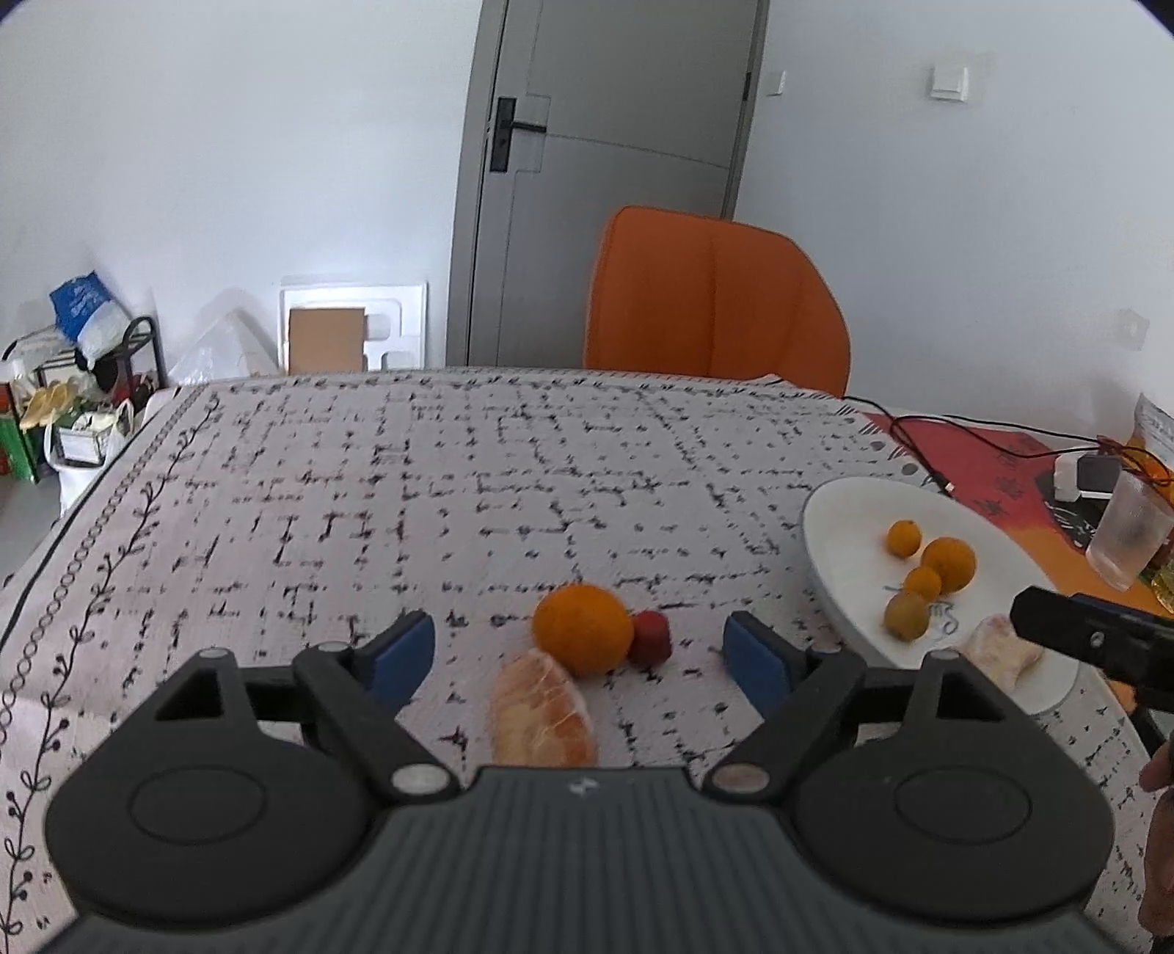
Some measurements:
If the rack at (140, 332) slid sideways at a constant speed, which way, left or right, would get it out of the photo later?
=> right
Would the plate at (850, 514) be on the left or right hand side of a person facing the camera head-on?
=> left
